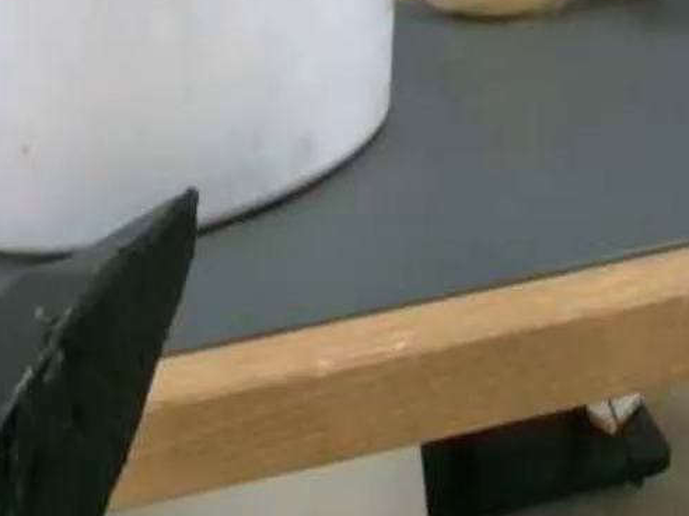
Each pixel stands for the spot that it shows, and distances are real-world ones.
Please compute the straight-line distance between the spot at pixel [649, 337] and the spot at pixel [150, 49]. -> 15.6 cm
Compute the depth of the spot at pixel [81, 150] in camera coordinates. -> 21.9 cm
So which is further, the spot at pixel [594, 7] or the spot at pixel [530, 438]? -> The spot at pixel [530, 438]
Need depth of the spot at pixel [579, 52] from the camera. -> 34.4 cm
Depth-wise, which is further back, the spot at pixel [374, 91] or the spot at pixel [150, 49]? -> The spot at pixel [374, 91]
